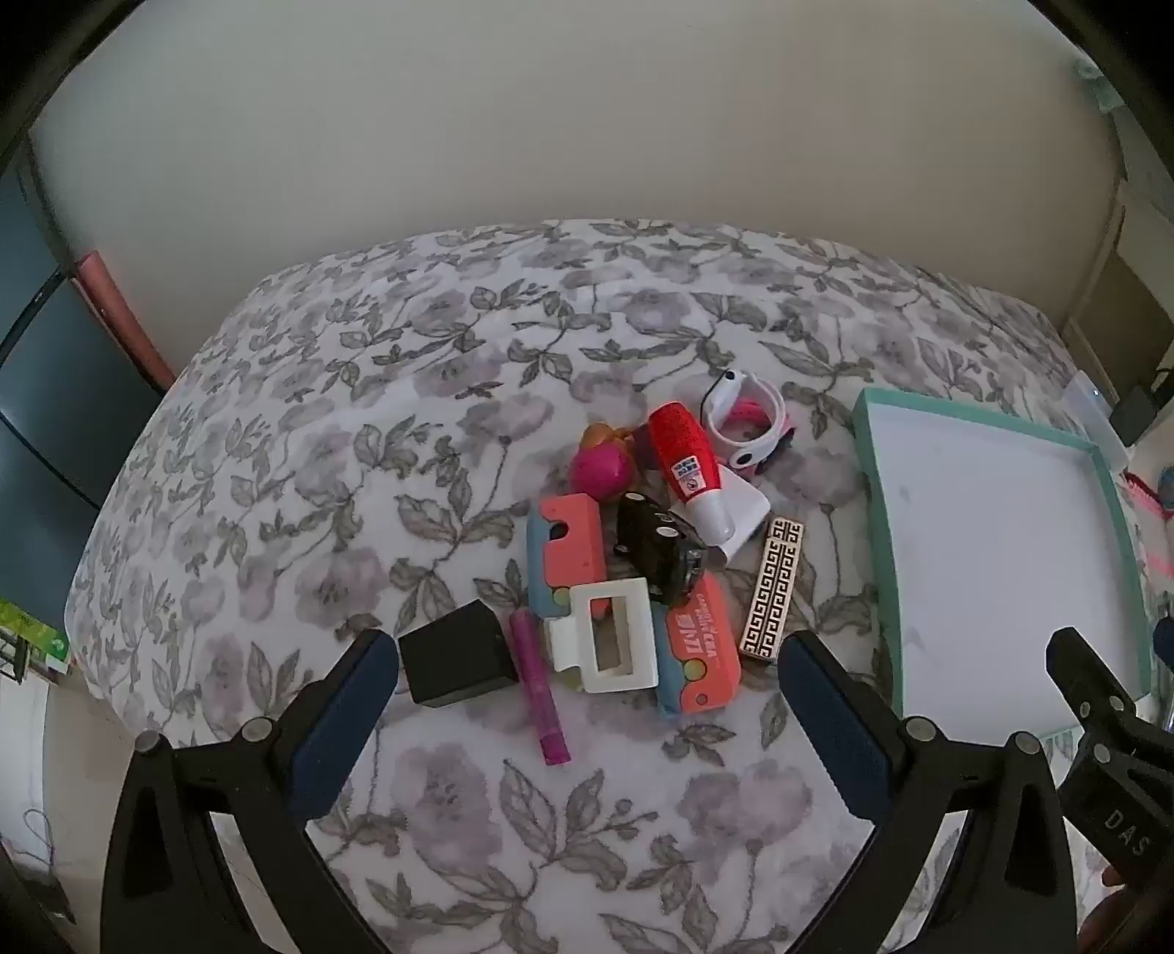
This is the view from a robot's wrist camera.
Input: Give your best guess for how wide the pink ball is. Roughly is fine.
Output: about 36 millimeters
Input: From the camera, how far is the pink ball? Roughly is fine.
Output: about 245 millimeters
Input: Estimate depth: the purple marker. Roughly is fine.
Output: about 216 millimeters
